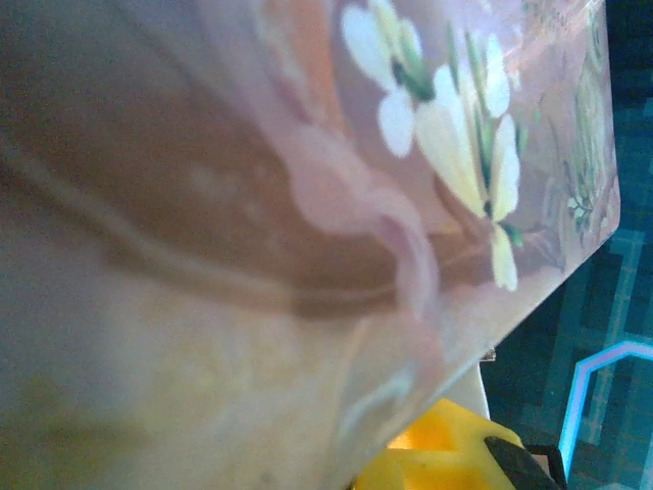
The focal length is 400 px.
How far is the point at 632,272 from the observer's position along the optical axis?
52.1 cm

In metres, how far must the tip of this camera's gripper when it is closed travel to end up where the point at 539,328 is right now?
0.581

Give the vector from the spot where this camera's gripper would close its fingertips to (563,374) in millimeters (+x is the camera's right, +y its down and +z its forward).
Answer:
(337, 151, 468)

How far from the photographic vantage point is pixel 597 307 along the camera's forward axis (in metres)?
0.541

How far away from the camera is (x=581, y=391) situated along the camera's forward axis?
551 mm

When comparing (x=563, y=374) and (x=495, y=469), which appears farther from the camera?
(x=563, y=374)

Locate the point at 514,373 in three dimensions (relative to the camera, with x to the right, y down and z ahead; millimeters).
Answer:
(283, 193, 593)

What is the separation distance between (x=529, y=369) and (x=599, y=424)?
0.352ft

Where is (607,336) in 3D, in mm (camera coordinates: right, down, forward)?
(383, 125, 535)

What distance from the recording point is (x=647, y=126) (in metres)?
0.512

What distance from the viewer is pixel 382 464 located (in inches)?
2.22

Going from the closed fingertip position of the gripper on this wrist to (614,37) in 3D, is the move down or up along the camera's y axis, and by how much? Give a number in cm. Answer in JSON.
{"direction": "up", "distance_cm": 31.2}

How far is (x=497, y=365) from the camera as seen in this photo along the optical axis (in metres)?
0.605

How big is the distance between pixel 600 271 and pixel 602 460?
26.1cm

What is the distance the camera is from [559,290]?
0.563 meters

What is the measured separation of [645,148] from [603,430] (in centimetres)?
38.2

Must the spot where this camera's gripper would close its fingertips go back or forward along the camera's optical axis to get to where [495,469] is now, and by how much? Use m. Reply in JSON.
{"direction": "back", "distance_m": 0.039}

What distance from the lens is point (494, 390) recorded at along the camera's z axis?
608 millimetres

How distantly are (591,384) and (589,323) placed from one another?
0.278ft

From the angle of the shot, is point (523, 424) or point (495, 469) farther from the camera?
point (523, 424)

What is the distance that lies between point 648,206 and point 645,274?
0.088 meters

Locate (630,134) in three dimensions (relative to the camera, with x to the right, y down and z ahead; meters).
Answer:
(0.403, -0.146, 0.521)

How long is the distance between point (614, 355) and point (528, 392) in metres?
0.126

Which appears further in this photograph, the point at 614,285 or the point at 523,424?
the point at 523,424

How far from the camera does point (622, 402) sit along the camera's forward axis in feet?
1.731
